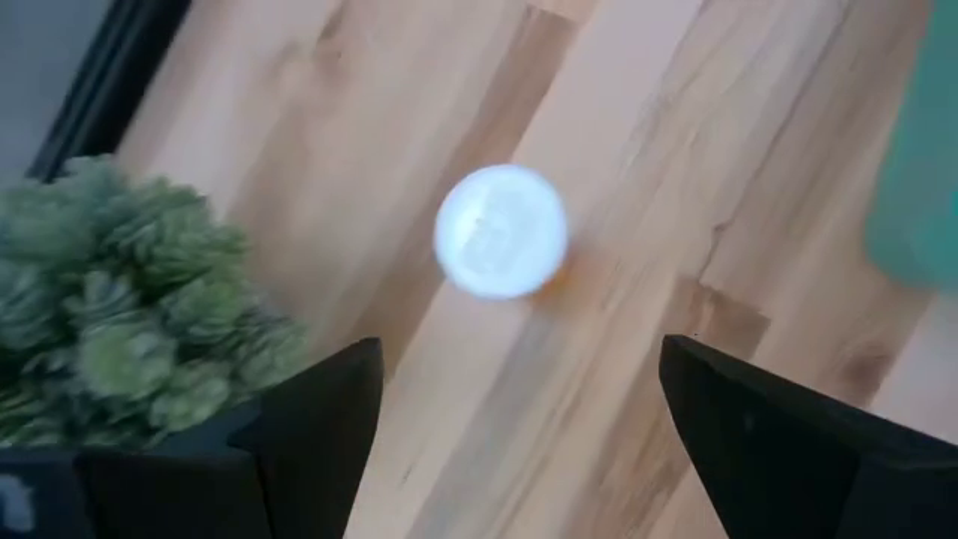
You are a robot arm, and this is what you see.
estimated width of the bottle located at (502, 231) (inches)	1.8
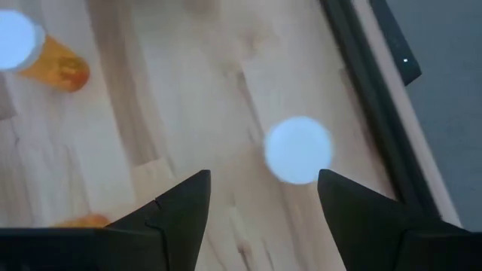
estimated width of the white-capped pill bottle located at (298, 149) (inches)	1.8
